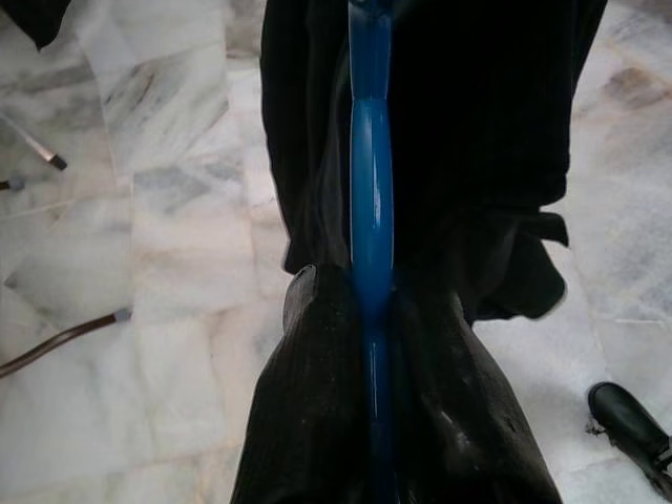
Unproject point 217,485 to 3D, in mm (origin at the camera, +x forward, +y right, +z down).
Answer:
(739, -215, 404)

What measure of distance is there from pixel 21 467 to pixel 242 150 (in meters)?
0.74

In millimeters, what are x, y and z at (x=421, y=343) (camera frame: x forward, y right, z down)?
(66, 12, 14)

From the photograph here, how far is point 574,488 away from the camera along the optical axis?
65.1cm

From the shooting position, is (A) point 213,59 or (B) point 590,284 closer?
(B) point 590,284

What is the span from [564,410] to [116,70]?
45.99 inches

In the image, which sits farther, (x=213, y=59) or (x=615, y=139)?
(x=213, y=59)

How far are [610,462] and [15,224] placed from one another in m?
1.22

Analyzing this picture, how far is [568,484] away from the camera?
2.146ft

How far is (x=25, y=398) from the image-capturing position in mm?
833

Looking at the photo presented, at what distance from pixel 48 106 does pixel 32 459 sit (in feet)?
2.52

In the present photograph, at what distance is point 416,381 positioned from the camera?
61mm

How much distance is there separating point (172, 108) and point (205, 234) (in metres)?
0.32

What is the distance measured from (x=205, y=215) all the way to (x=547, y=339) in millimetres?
686

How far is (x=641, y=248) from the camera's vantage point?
2.457ft

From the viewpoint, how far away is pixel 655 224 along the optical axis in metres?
0.76

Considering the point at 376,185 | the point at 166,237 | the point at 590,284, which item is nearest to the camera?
the point at 376,185

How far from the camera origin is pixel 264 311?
80.7 cm

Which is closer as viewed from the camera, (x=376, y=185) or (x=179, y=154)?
(x=376, y=185)

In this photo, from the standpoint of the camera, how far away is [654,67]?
853 millimetres

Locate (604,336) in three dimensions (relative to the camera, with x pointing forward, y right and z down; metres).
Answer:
(0.712, 0.441, 0.139)

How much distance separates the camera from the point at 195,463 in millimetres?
752

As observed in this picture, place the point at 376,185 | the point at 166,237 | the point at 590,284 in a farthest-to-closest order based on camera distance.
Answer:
the point at 166,237, the point at 590,284, the point at 376,185
